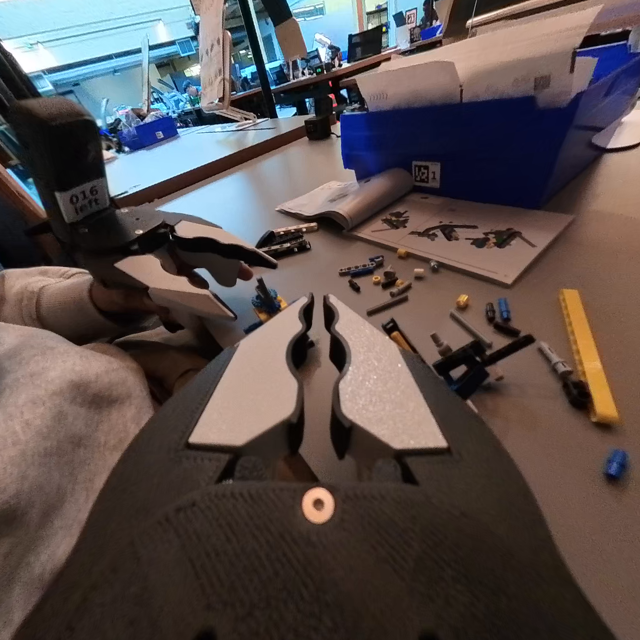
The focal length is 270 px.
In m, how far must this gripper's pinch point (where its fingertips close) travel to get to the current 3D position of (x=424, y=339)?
0.095

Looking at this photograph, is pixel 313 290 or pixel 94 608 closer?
pixel 94 608

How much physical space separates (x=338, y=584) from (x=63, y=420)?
0.610ft

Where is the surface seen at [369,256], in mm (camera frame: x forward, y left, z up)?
(295, -54, 69)

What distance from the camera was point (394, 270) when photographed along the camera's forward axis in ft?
0.878

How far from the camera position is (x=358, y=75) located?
2264 millimetres

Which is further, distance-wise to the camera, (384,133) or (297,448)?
(384,133)

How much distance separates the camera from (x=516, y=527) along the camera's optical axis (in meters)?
0.051

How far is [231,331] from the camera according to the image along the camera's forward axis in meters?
0.255

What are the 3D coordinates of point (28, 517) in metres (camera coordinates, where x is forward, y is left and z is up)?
(0.118, 0.129, -0.087)

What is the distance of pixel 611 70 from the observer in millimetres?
312

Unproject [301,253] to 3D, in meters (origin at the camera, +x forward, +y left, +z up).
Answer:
(0.334, 0.023, 0.083)

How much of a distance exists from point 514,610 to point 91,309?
1.130 ft

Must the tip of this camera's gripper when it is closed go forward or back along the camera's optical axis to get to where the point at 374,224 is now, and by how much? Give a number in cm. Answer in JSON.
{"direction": "forward", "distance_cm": 18.2}

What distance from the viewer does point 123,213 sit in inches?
9.63

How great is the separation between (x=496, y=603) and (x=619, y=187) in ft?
1.363

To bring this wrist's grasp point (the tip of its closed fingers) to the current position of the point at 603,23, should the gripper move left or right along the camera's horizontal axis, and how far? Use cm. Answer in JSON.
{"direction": "right", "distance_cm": 29.9}

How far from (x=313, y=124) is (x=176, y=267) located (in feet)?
2.351

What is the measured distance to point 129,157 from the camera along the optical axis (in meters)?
1.373

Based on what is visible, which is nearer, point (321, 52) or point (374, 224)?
point (374, 224)

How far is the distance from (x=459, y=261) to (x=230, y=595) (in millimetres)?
269

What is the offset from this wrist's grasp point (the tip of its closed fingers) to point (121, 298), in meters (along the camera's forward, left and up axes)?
(0.100, 0.187, 0.006)

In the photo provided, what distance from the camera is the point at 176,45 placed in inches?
176.82

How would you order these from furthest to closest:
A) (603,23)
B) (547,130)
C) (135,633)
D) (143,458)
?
(603,23) → (547,130) → (143,458) → (135,633)

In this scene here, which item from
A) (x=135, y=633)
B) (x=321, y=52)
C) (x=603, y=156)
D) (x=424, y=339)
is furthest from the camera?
(x=321, y=52)

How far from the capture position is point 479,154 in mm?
285

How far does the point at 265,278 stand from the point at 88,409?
19.5 cm
